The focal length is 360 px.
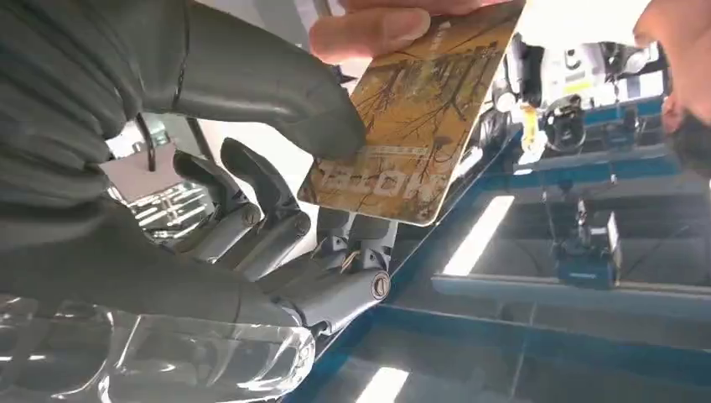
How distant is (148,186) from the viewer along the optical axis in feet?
4.416

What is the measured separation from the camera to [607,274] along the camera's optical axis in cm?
176.3

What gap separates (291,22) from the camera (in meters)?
1.353

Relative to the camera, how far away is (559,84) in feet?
5.351

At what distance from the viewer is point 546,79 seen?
64.02 inches

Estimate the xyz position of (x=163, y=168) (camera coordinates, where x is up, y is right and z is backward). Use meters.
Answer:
(0.140, -0.754, -1.406)

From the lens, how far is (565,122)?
1695mm

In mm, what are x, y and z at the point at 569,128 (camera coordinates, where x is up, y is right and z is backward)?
(355, 1002, -1693)

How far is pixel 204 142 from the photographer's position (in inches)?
135.78

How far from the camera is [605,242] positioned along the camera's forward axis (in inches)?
68.49

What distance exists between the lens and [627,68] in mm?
1553
